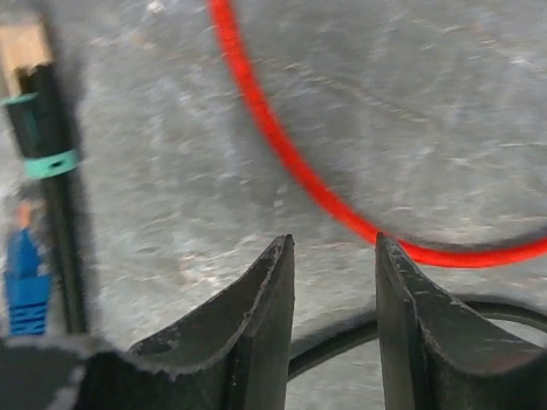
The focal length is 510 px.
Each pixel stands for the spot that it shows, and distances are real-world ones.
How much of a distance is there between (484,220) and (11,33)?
15.9 centimetres

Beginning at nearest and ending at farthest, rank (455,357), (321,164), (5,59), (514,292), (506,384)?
1. (506,384)
2. (455,357)
3. (5,59)
4. (321,164)
5. (514,292)

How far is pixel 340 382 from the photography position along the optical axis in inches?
7.54

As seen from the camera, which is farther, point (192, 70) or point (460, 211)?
point (460, 211)

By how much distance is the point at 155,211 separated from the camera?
0.165 metres

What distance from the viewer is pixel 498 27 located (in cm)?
16.1

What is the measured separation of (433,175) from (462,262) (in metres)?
0.036

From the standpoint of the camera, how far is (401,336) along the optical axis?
82 mm

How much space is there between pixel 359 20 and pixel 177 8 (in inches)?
2.14

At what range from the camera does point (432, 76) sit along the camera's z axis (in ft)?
0.534

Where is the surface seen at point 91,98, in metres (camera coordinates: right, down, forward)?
(-0.052, -0.031, 0.154)

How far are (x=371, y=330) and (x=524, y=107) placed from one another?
9.8 cm

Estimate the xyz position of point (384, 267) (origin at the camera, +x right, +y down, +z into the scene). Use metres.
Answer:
(0.026, 0.015, 0.116)

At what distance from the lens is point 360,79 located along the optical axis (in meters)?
0.160

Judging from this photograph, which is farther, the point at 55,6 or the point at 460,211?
the point at 460,211

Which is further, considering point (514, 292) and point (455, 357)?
point (514, 292)

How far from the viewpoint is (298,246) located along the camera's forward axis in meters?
0.174

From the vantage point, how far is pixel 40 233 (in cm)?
16.0

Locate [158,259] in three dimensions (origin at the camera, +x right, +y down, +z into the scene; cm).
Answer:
(-3.6, 1.7, 16.9)

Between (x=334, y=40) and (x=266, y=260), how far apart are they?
75 millimetres

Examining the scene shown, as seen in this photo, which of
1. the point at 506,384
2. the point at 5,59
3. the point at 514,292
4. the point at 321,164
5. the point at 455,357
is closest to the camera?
the point at 506,384

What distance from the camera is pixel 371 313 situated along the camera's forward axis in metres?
0.185

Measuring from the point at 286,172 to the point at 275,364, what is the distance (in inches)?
3.11
